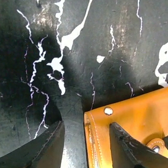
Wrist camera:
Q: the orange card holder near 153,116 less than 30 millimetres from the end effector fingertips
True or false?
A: false
